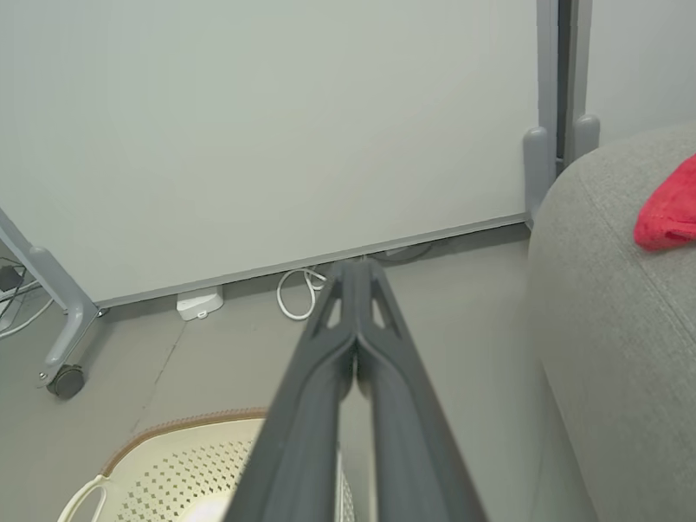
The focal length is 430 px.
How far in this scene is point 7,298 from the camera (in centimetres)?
118.1

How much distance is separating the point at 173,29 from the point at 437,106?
400mm

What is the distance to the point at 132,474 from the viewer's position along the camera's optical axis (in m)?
0.519

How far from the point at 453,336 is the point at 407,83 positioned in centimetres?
41.0

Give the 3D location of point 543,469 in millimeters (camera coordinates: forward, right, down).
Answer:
(517, 241, 258)

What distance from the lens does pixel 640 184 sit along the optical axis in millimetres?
331

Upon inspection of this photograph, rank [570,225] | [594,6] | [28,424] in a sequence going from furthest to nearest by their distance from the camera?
[28,424] > [594,6] > [570,225]

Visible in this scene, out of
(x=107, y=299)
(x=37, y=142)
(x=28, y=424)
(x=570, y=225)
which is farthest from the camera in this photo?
(x=107, y=299)

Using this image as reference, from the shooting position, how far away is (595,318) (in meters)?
0.312

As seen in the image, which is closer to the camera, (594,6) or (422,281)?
(594,6)

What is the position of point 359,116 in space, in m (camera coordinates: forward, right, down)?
(0.664, 0.018, -0.229)

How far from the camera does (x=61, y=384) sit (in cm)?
82.0

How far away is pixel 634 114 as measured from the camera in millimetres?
653

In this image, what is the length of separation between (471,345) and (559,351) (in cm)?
29.8

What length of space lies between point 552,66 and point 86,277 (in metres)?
0.953

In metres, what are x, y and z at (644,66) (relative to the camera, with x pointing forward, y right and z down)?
(0.604, 0.445, -0.293)

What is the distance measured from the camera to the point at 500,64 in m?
0.610

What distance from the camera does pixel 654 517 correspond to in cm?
24.0

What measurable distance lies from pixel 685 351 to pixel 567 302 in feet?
0.416

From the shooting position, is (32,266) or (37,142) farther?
(32,266)

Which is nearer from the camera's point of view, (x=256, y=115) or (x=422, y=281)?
(x=256, y=115)

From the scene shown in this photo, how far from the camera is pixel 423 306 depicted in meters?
0.776

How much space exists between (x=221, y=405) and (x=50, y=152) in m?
0.517
